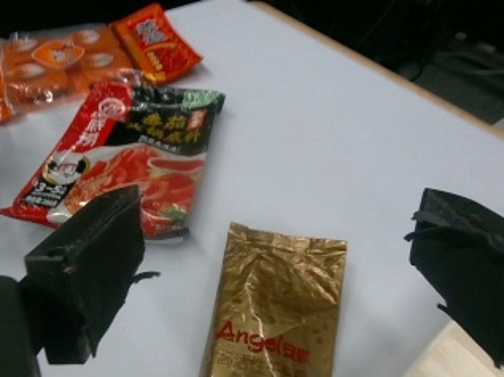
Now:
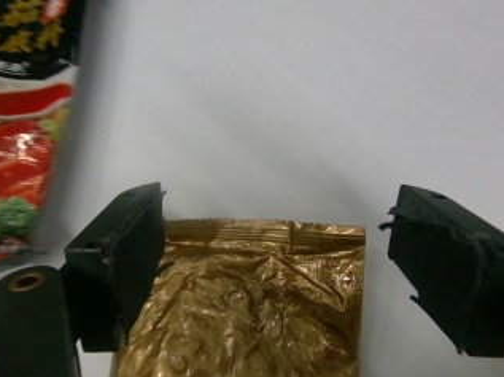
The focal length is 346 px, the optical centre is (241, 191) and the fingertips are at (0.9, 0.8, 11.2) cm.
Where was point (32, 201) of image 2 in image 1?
[185, 210]
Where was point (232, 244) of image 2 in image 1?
[280, 246]
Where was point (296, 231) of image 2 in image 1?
[313, 242]
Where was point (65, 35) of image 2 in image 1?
[201, 137]
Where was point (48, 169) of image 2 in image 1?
[192, 197]
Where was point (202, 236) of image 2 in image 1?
[266, 240]
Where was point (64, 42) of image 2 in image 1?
[200, 140]
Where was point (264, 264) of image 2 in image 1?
[295, 256]
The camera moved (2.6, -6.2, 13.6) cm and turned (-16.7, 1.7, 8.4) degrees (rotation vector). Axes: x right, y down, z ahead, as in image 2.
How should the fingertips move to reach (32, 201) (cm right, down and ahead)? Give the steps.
Same point in image 1: (185, 210)
Lens distortion: small
Corrected for the turn = (185, 210) rotated by (16.7, -1.7, -8.4) degrees = (169, 117)
Shift in x = 169 − 32 = 137 px
Pixels from centre = 169 − 241 = -72 px
Depth = (focal length × move right − pixels from centre × move ahead) / shift = (346 × 2.6 − (-72) × 13.6) / 137 = (899.6 − (-979.2)) / 137 = 1878.8 / 137 = 13.7 cm
Right of the camera = (x − centre x) × depth / focal length = (32 − 241) × 13.7 / 346 = -8.3 cm
Down from the camera = (y − centre y) × depth / focal length = (201 − 191) × 13.7 / 346 = 0.4 cm
From the fingertips = (right, down, depth) − fingertips = (-8.3, 0.4, 13.7) − (0.9, 0.8, 11.2) = (-9.2, -0.4, 2.5) cm
Would closing now pinch that exact spot? no
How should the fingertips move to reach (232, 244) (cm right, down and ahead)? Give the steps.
Same point in image 1: (280, 246)
Lens distortion: small
Corrected for the turn = (280, 246) rotated by (16.7, -1.7, -8.4) degrees = (270, 139)
Shift in y = 139 − 244 = -105 px
Pixels from centre = 139 − 191 = -52 px
Depth = (focal length × move down − pixels from centre × move ahead) / shift = (346 × (-6.2) − (-52) × 13.6) / (-105) = (-2145.2 − (-707.2)) / (-105) = -1438 / (-105) = 13.7 cm
Right of the camera = (x − centre x) × depth / focal length = (232 − 241) × 13.7 / 346 = -0.4 cm
Down from the camera = (y − centre y) × depth / focal length = (244 − 191) × 13.7 / 346 = 2.1 cm
From the fingertips = (right, down, depth) − fingertips = (-0.4, 2.1, 13.7) − (0.9, 0.8, 11.2) = (-1.3, 1.3, 2.5) cm
Would closing now pinch that exact spot? no
